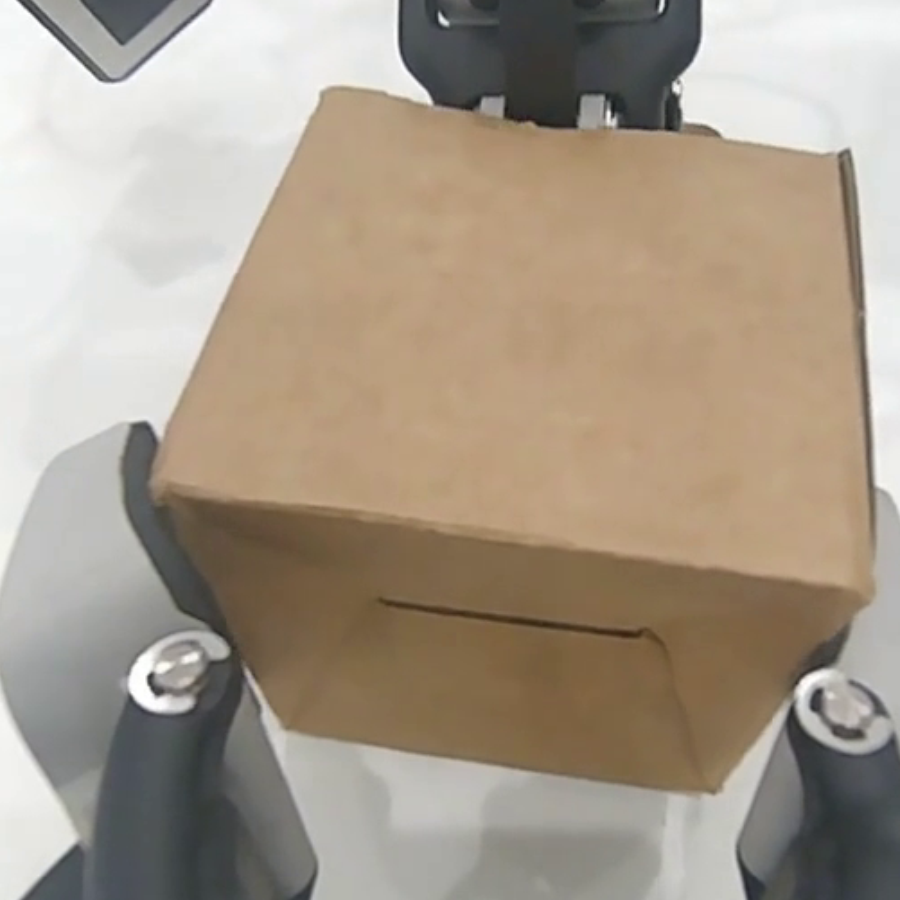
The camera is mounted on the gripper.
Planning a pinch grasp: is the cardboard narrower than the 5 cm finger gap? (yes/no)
no

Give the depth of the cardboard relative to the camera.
9.3 cm

